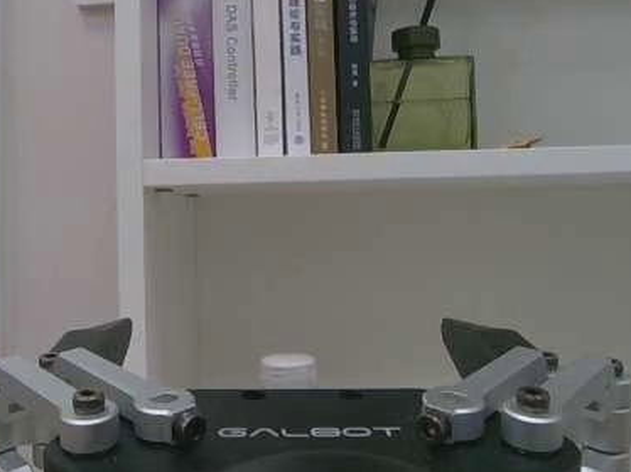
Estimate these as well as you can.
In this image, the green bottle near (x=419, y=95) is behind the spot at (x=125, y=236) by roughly 11.7 centimeters.
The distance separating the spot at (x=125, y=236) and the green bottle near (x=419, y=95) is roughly 27.1 centimeters.
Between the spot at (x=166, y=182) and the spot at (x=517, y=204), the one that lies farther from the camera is the spot at (x=517, y=204).
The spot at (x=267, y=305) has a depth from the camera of 68.5 centimeters.
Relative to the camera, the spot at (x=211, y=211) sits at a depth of 67.7 centimeters.
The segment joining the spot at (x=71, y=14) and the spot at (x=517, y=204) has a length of 51.2 centimeters.
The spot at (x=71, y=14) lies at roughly 68.6 centimeters from the camera.
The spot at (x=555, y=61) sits 69.0 centimeters from the camera.
